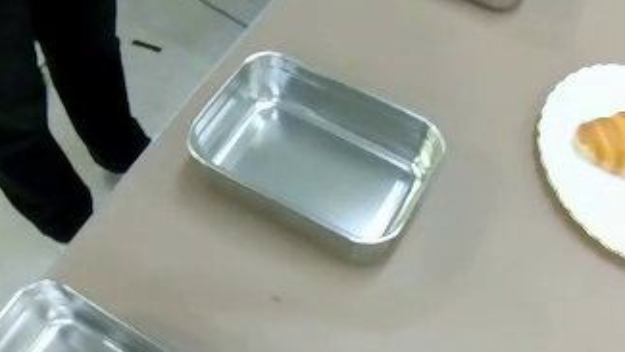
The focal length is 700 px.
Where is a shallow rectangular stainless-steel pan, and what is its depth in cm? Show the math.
Location: (327, 156)
Opposite edges: (213, 98), (416, 203)
Apparent size = √((416 - 213)² + (203 - 98)²) = 229 px
Real size ≈ 18.6 cm
Distance from the camera = focal length × real size / apparent size = 700 × 18.6 / 229 = 56.9 cm
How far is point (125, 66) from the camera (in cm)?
183.9
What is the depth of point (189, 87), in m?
1.789
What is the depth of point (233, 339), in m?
0.520
